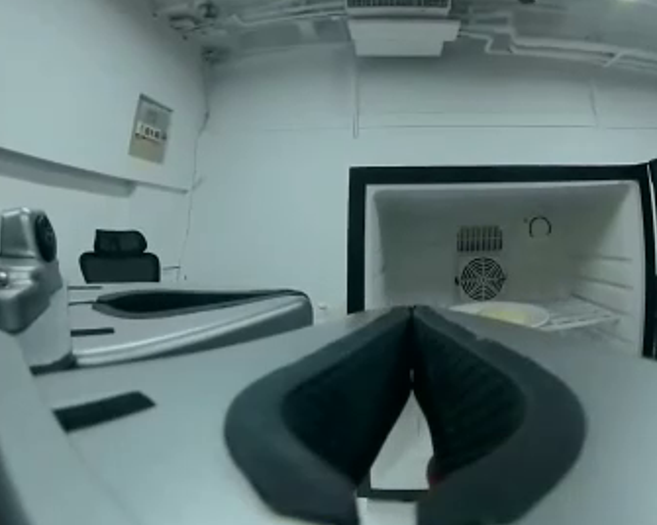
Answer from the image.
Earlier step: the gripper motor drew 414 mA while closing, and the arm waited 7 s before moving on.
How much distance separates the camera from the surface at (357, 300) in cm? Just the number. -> 35
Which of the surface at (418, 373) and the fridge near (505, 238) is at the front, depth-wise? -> surface at (418, 373)
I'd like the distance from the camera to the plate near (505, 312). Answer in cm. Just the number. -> 40
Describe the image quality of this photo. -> The photo is rather soft and low in detail, with a cool bluish-green tint.
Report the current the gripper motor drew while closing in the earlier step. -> 414 mA
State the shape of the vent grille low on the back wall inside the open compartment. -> The lower vent grille is round.
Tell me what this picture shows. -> A gripper with dark fingers is in front of an open fridge compartment holding a plate, in a white-walled room with an office chair in the background.
